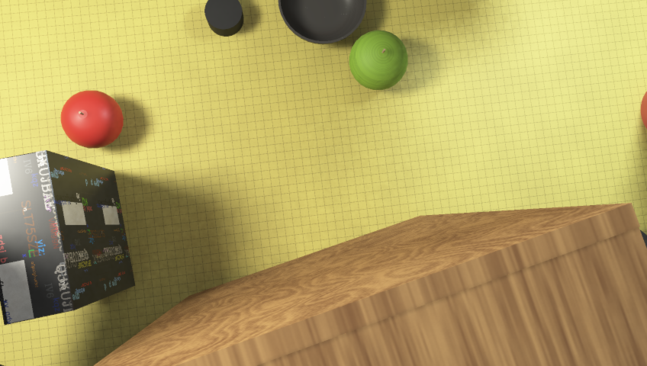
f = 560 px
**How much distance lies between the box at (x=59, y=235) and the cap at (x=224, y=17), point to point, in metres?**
0.350 m

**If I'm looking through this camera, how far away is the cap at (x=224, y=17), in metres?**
0.709 m

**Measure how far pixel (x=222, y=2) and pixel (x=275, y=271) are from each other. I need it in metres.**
0.348 m

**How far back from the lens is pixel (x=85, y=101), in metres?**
0.655 m

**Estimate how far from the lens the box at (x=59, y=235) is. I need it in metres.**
0.505 m

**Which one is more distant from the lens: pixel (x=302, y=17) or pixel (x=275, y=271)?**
Pixel (x=302, y=17)

